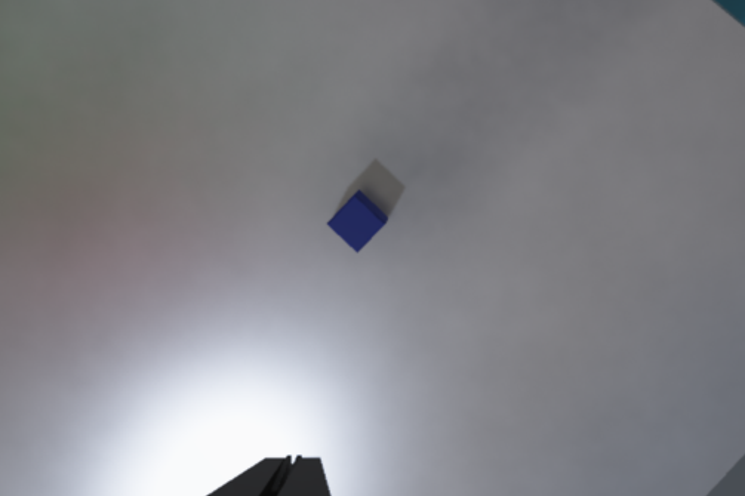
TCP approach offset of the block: 210mm
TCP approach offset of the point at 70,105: 232mm
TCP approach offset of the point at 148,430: 234mm
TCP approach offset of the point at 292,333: 233mm
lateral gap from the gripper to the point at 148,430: 146mm to the left
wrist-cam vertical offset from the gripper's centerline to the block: 27mm up
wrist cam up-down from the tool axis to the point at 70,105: 88mm up
